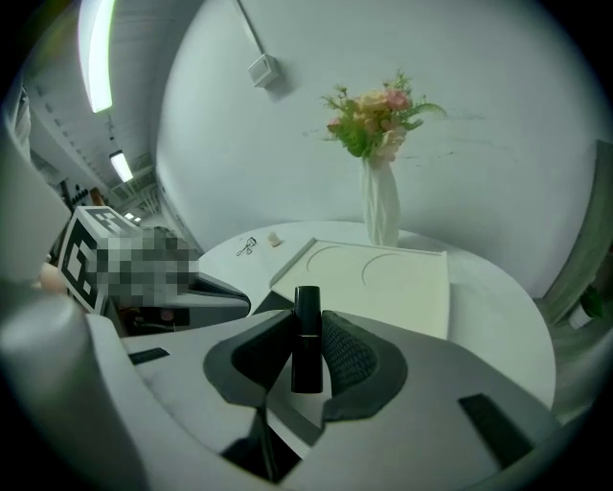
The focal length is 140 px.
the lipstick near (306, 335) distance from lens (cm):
10.3
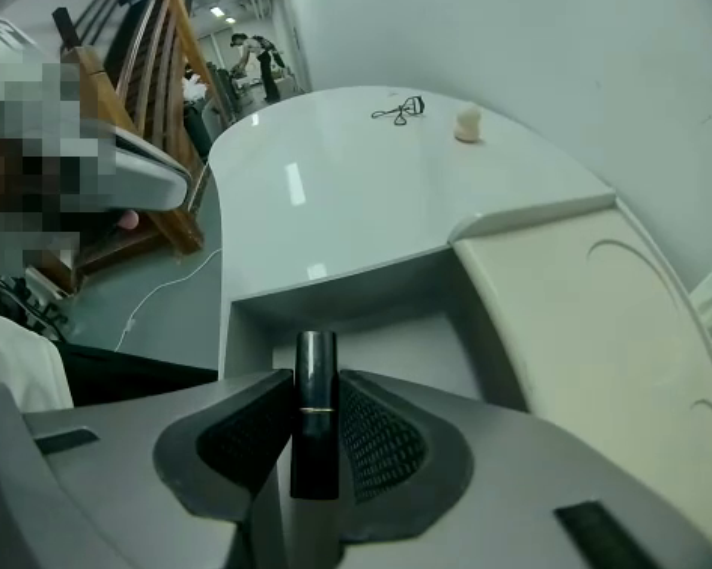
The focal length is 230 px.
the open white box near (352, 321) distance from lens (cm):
16.5
